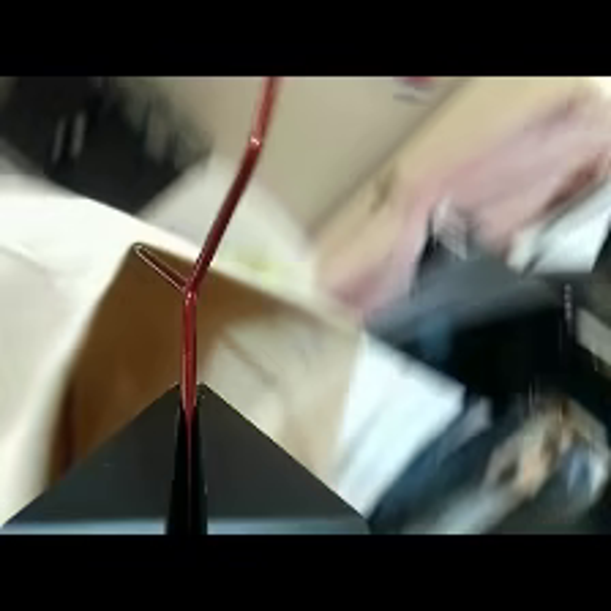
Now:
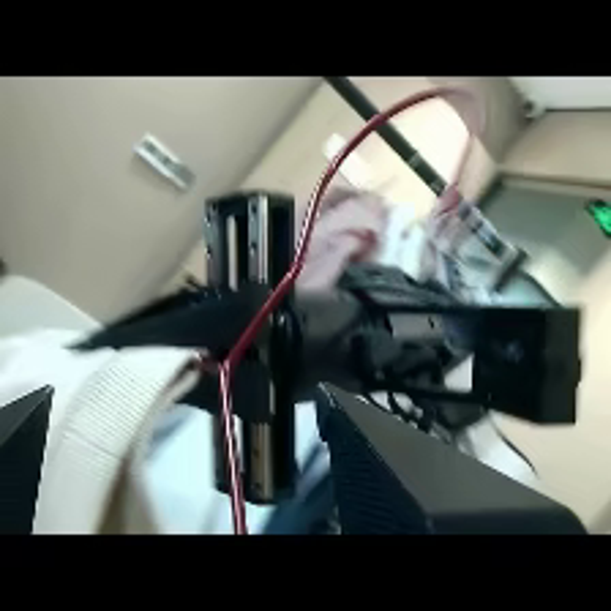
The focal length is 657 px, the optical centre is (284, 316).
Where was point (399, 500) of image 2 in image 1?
on the gripper
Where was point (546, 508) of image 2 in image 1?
on the gripper
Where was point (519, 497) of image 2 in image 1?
on the gripper
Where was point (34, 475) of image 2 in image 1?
on the gripper
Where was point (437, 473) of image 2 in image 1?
on the gripper
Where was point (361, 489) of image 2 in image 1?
on the gripper
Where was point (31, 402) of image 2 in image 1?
on the gripper
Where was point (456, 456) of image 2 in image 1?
on the gripper
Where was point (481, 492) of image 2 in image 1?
on the gripper
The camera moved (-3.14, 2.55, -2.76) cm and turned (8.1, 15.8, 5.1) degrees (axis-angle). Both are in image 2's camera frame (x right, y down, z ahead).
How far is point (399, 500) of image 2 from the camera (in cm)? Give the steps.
Match in image 1: it moves with the camera, so can't triangulate
Depth ≈ 11.7 cm
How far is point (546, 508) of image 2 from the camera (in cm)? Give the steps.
Match in image 1: it moves with the camera, so can't triangulate
Depth ≈ 10.1 cm
